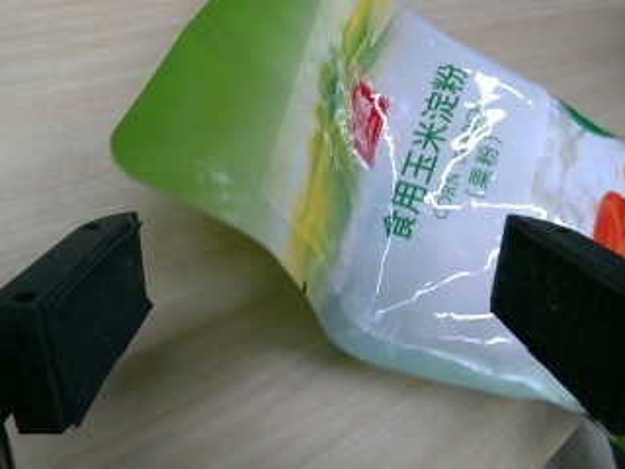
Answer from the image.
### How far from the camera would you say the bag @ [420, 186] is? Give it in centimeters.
15.5 centimeters

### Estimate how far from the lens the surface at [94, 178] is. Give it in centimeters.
12.6 centimeters

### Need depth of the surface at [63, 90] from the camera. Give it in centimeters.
13.0 centimeters

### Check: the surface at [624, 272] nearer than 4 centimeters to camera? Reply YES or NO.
NO

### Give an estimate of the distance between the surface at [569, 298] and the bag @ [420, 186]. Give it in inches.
3.1 inches

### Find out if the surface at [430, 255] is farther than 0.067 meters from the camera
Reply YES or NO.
YES

